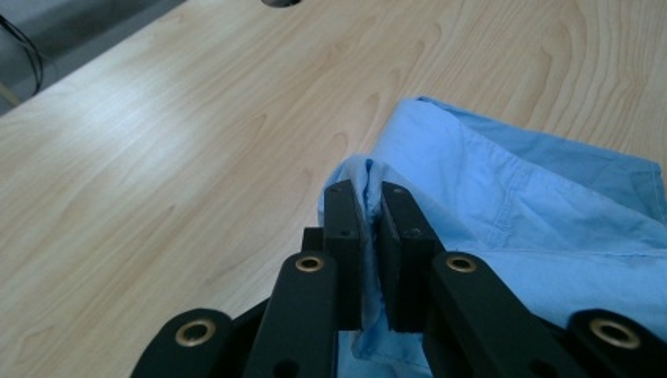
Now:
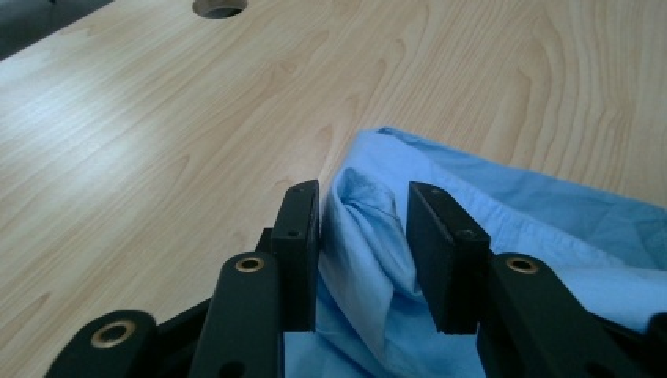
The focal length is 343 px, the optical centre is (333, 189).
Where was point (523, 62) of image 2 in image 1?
[547, 42]
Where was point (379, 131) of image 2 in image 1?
[417, 99]
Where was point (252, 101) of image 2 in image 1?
[313, 74]
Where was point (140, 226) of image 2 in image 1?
[233, 163]
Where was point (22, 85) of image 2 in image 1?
[136, 62]
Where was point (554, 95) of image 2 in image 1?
[572, 70]
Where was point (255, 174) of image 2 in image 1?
[318, 128]
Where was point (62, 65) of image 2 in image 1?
[163, 46]
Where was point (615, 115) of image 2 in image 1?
[628, 87]
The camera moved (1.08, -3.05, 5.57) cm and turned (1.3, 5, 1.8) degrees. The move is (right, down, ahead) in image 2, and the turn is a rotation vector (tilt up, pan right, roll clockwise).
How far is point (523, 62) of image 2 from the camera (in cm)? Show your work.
Match in image 1: (547, 42)
Lens distortion: small
Corrected for the turn = (547, 42) rotated by (-1.3, -5, -1.8) degrees = (502, 52)
Disparity in x = 502 - 523 = -21 px
Pixels from centre = 502 - 333 = 169 px
Depth = (focal length * move right - pixels from centre * move ahead) / disparity = (343 * 1.08 - 169 * 5.57) / (-21) = (370.44 - 941.33) / (-21) = -570.89 / (-21) = 27.2 cm
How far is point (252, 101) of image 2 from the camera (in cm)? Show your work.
Match in image 1: (313, 74)
Lens distortion: small
Corrected for the turn = (313, 74) rotated by (-1.3, -5, -1.8) degrees = (279, 83)
Disparity in x = 279 - 252 = 27 px
Pixels from centre = 279 - 333 = -54 px
Depth = (focal length * move right - pixels from centre * move ahead) / disparity = (343 * 1.08 - (-54) * 5.57) / 27 = (370.44 - (-300.78)) / 27 = 671.22 / 27 = 24.9 cm
